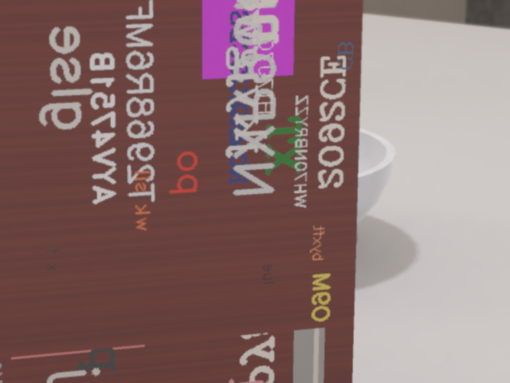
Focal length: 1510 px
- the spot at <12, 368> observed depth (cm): 34.4
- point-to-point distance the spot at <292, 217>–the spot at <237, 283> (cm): 2.0
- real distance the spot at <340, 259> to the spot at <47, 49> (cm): 8.7
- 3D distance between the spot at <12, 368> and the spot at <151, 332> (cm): 3.3
